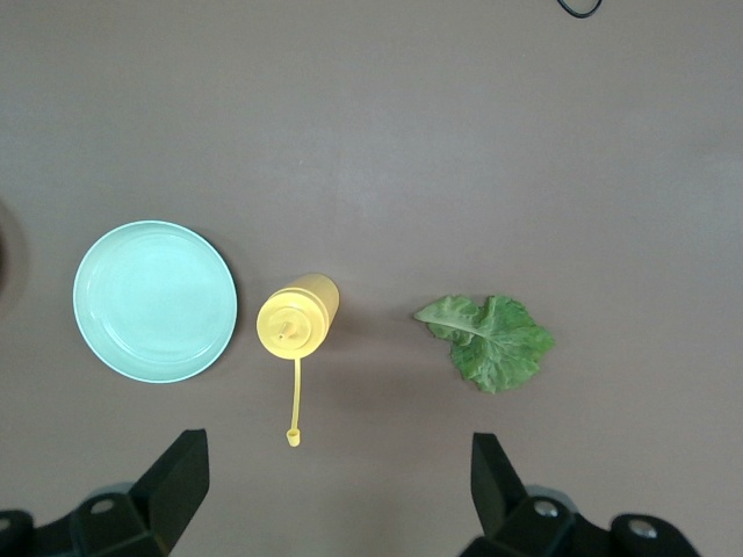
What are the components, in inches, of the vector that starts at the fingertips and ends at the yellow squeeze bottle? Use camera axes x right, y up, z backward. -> (-2.3, 1.0, -9.1)
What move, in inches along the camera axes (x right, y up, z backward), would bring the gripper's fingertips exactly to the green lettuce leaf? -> (6.5, -0.8, -15.2)
